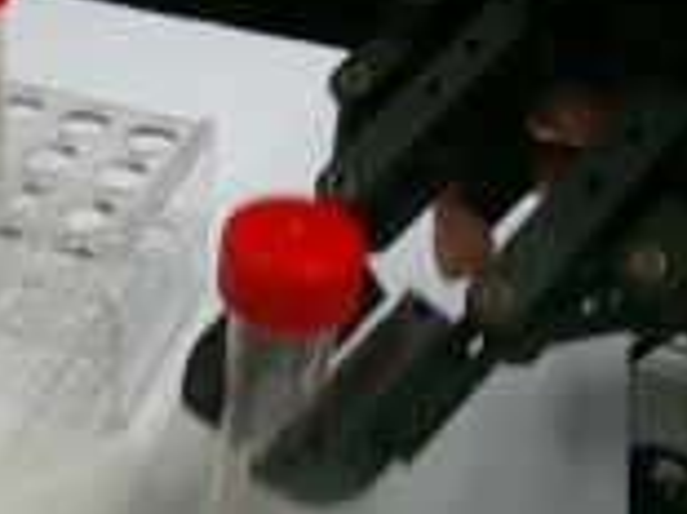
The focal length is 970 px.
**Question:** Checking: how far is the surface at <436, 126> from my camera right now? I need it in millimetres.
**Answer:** 184mm.

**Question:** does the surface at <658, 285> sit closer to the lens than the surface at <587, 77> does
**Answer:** Yes.

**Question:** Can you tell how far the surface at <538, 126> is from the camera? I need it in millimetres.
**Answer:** 208mm.

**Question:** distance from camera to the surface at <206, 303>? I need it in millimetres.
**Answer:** 359mm.

